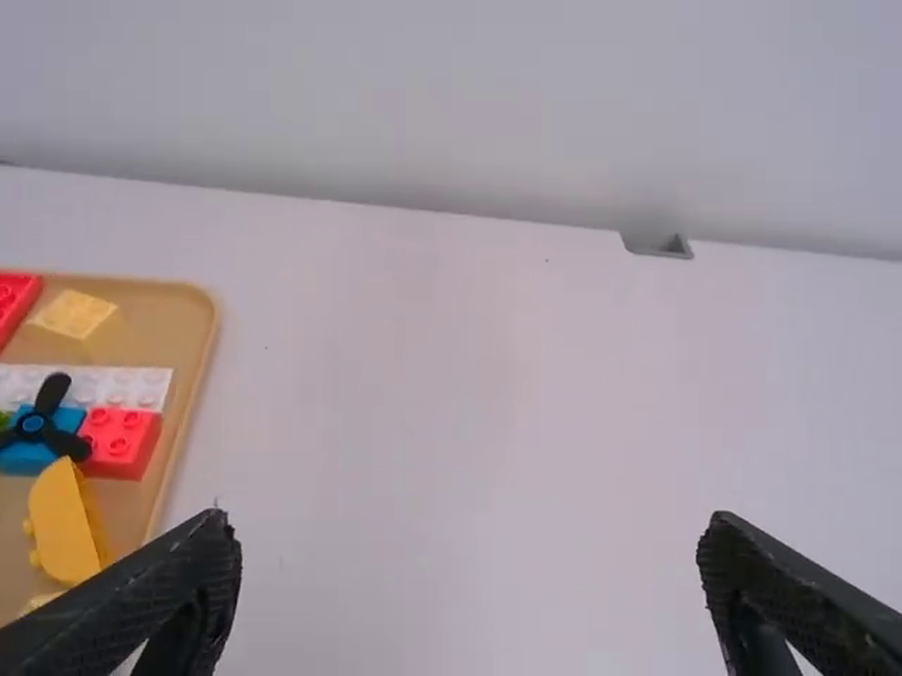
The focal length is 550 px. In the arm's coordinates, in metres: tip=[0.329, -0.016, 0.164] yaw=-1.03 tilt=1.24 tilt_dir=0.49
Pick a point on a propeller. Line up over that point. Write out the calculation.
Propeller: pixel (54, 389)
Where the gripper would land: below the picture
Error right in the picture ≈ -0.197 m
Error up in the picture ≈ 0.145 m
Picture right, in the arm's axes = (cos(yaw), sin(yaw)) = (cos(-1.03), sin(-1.03)) = (0.515, -0.857)
Picture up, in the arm's axes = (-sin(yaw), cos(yaw)) = (0.857, 0.515)
Move = error right × picture right + error up × picture up = -0.197 × (0.515, -0.857) + 0.145 × (0.857, 0.515) = (0.023, 0.244) m
Target = tip + move = (0.329, -0.016) + (0.023, 0.244) = (0.352, 0.228) m
Length of the move = √(0.023² + 0.244²) = 0.245 m
Already lined up (within 0.02 m)? 0.245 ≥ 0.02, so no
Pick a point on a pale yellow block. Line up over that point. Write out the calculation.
Pale yellow block: pixel (78, 314)
Where the gripper would land: below the picture
Error right in the picture ≈ -0.216 m
Error up in the picture ≈ 0.207 m
Picture right, in the arm's axes = (cos(yaw), sin(yaw)) = (cos(-1.03), sin(-1.03)) = (0.515, -0.857)
Picture up, in the arm's axes = (-sin(yaw), cos(yaw)) = (0.857, 0.515)
Move = error right × picture right + error up × picture up = -0.216 × (0.515, -0.857) + 0.207 × (0.857, 0.515) = (0.066, 0.292) m
Target = tip + move = (0.329, -0.016) + (0.066, 0.292) = (0.395, 0.276) m
Length of the move = √(0.066² + 0.292²) = 0.299 m
Already lined up (within 0.02 m)? 0.299 ≥ 0.02, so no
